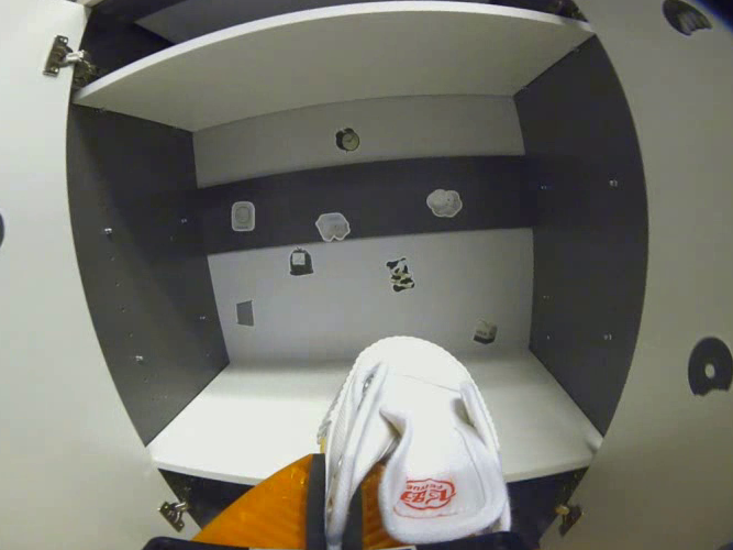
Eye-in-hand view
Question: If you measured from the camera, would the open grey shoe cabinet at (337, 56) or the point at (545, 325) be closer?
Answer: open grey shoe cabinet at (337, 56)

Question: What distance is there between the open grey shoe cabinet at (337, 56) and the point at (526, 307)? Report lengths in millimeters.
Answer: 461

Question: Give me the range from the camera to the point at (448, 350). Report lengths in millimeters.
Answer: 533

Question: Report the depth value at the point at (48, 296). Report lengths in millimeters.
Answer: 194

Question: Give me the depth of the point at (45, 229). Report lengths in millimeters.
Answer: 194

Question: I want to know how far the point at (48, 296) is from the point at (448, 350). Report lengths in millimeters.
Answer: 524

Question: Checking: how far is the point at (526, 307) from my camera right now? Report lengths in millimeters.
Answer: 507

